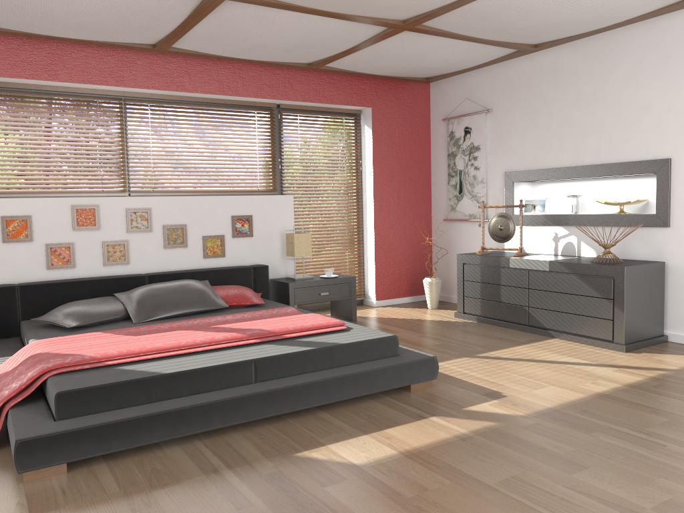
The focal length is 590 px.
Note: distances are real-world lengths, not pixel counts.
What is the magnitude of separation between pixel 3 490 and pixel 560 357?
334 centimetres

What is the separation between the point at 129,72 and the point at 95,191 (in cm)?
103

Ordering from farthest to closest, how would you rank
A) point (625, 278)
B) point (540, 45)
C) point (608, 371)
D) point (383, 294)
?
point (383, 294), point (540, 45), point (625, 278), point (608, 371)

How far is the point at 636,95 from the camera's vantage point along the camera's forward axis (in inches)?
180

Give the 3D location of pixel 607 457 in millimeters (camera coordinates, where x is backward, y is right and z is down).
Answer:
(-2476, 1110, 839)

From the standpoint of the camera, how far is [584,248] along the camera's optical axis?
5.05m

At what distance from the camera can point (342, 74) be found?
19.6 ft

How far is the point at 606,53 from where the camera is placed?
4.76 metres

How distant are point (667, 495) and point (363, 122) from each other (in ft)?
16.0

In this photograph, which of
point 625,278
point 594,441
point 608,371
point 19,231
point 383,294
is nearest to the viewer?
point 594,441

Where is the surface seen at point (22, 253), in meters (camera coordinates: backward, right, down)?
(-4.47, -2.41, -0.02)

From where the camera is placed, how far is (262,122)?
228 inches

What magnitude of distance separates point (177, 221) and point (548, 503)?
3.84 metres

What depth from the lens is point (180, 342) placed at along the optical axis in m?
3.22

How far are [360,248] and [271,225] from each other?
4.07ft

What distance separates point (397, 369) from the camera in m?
3.31

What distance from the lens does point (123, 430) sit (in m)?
2.54

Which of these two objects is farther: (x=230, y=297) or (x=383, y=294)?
(x=383, y=294)

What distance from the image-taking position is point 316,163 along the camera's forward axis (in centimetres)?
606

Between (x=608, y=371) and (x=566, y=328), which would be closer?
(x=608, y=371)

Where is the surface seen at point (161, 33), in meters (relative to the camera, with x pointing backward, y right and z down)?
(-4.32, -1.32, -1.63)

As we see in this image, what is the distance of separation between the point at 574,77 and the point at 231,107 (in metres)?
3.06

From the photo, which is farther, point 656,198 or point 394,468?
point 656,198
